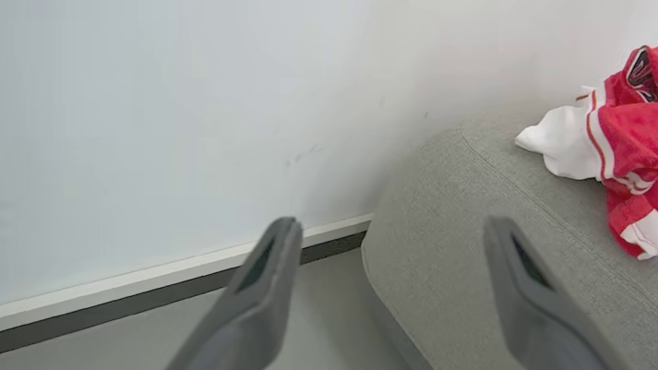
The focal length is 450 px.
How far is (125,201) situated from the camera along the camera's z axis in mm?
472

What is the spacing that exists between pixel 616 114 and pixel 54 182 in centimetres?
48.8

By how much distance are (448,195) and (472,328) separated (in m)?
0.134

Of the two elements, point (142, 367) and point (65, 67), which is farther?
point (142, 367)

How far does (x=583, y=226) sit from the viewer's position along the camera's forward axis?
14.43 inches

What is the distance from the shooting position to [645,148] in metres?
0.327

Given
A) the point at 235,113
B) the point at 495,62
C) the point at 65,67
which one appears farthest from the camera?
the point at 495,62

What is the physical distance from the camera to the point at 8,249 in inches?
17.24

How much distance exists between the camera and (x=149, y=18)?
14.73 inches

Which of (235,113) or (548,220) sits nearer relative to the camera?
(548,220)

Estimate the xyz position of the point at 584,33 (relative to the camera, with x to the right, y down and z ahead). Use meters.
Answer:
(0.433, -0.259, 0.721)

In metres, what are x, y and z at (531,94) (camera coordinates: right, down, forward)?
(0.354, -0.160, 0.757)

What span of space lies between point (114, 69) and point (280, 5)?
0.152 meters

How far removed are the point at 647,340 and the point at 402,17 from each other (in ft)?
1.297

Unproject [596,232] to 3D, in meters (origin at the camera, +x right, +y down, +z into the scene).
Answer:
(0.230, 0.040, 0.362)

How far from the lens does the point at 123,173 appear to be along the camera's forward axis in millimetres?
451

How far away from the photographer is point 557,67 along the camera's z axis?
2.451 feet

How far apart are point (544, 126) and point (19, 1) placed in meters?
0.430

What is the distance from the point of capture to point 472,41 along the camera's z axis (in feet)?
1.939

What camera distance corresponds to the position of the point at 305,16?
0.443 m

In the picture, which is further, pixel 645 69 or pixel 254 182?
pixel 254 182

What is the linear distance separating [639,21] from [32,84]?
94.2 centimetres

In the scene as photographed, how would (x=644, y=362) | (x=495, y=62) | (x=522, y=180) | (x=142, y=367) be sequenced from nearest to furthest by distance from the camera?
1. (x=644, y=362)
2. (x=522, y=180)
3. (x=142, y=367)
4. (x=495, y=62)
